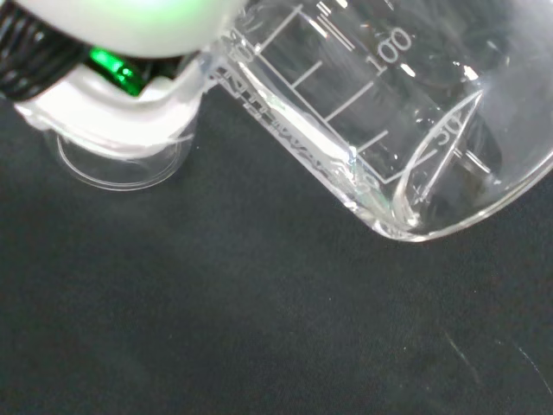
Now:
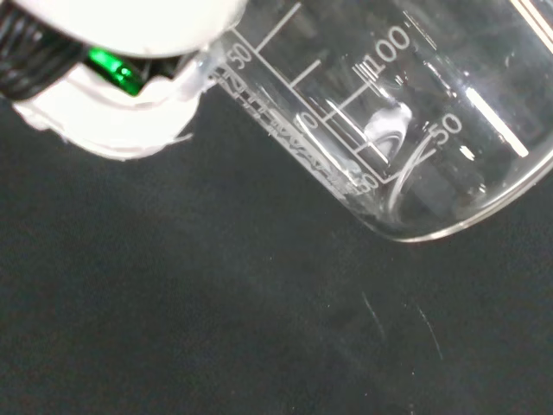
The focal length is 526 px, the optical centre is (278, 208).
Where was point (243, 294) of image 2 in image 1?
[302, 340]
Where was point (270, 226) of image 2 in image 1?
[324, 264]
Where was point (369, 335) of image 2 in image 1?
[460, 380]
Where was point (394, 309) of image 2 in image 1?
[486, 348]
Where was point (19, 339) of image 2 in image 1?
[65, 402]
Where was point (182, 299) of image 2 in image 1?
[235, 350]
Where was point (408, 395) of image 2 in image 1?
out of view
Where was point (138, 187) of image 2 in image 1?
[181, 236]
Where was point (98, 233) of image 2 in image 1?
[142, 286]
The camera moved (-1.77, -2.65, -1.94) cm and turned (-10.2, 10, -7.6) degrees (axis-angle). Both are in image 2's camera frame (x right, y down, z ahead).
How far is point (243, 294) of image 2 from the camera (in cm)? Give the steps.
Match in image 1: (302, 340)
Lens distortion: small
Without the rotation = (302, 340) rotated by (10.2, -10, 7.6) degrees = (199, 240)
Disparity in y = 240 - 294 = -54 px
Pixels from centre = 240 - 208 = 32 px
Depth = (focal length * move down - pixels from centre * move ahead) / disparity = (526 * (-2.65) - 32 * (-1.94)) / (-54) = (-1393.9 - (-62.08)) / (-54) = -1331.82 / (-54) = 24.7 cm
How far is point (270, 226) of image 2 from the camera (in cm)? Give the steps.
Match in image 1: (324, 264)
Lens distortion: small
Without the rotation = (324, 264) rotated by (10.2, -10, 7.6) degrees = (230, 170)
Disparity in y = 170 - 226 = -56 px
Pixels from centre = 170 - 208 = -38 px
Depth = (focal length * move down - pixels from centre * move ahead) / disparity = (526 * (-2.65) - (-38) * (-1.94)) / (-56) = (-1393.9 - 73.72) / (-56) = -1467.62 / (-56) = 26.2 cm
